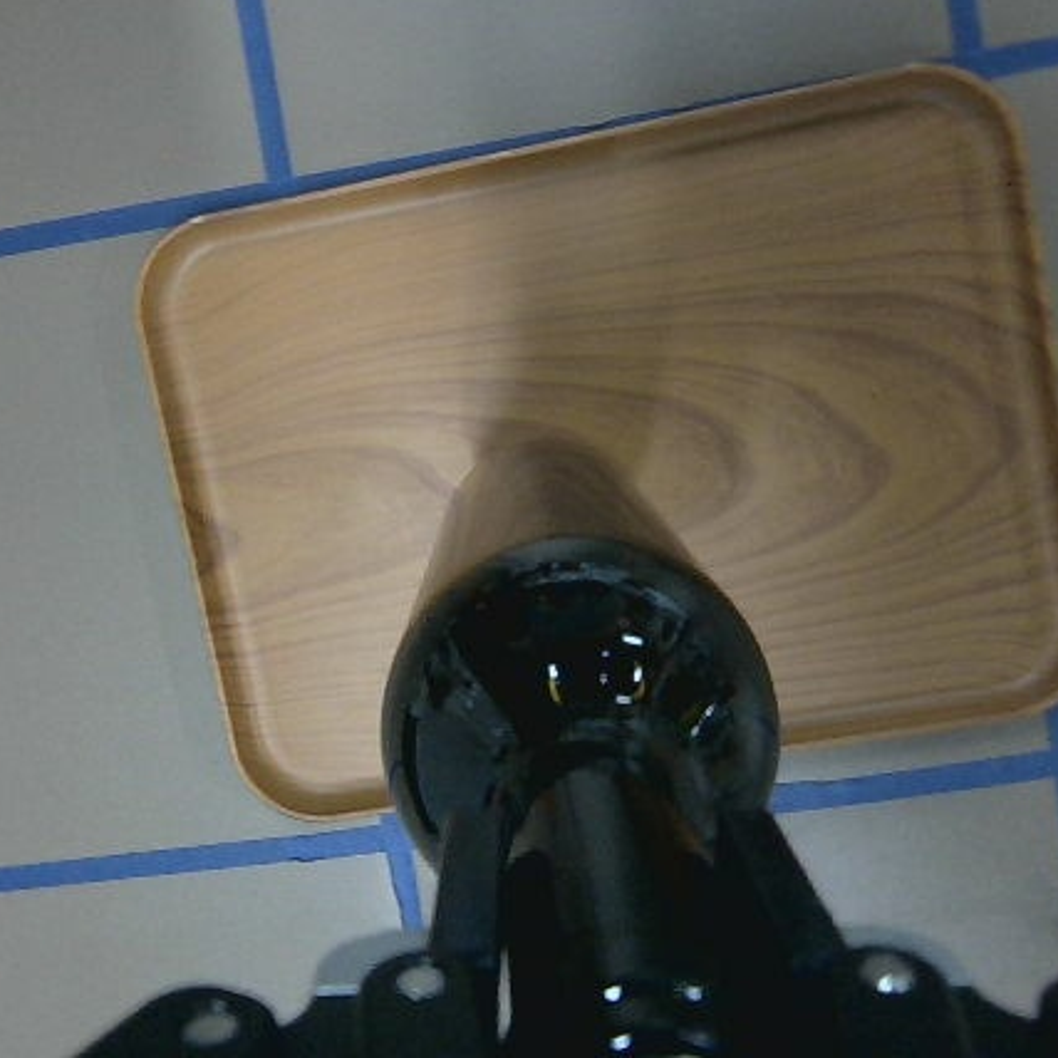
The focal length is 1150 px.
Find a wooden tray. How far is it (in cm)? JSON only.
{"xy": [776, 301], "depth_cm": 39.8}
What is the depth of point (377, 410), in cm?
41.4
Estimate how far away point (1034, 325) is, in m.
0.389
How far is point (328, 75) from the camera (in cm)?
40.7
